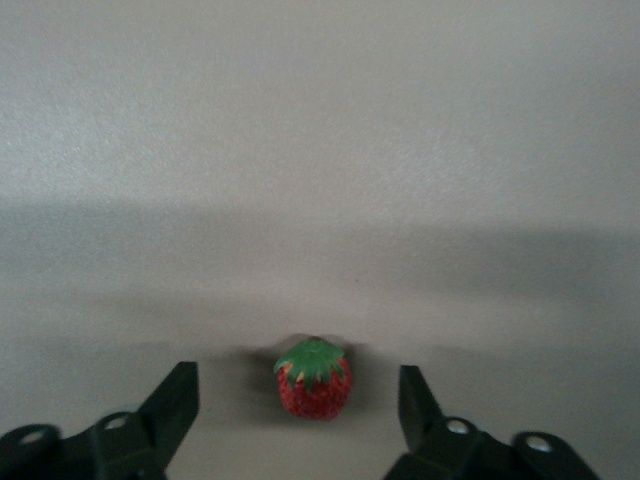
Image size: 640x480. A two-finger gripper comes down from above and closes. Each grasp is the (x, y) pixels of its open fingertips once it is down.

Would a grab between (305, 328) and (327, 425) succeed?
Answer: Yes

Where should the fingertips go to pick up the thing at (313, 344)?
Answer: [[250, 377], [375, 369]]

